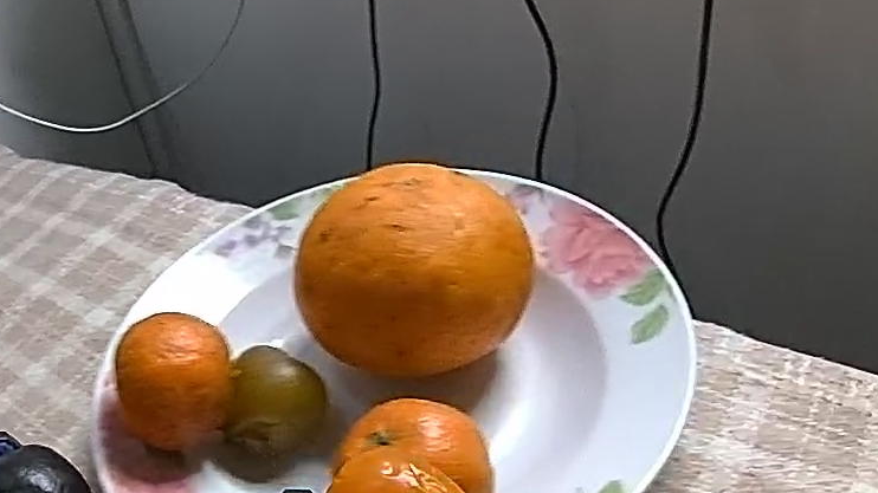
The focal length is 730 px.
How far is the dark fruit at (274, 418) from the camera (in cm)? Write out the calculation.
True size ≈ 3.1 cm
Edges: (269, 458), (285, 352)
Apparent size = √((285 - 269)² + (458 - 352)²) = 107 px
Depth = focal length · true size / apparent size = 730 · 3.1 / 107 = 21.1 cm
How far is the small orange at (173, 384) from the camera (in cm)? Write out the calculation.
True size ≈ 3.7 cm
Edges: (173, 312), (173, 451)
Apparent size = 451 - 312 = 139 px
Depth = focal length · true size / apparent size = 730 · 3.7 / 139 = 19.4 cm
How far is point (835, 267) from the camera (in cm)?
32.3
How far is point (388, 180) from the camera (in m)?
0.213
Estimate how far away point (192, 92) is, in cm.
54.4
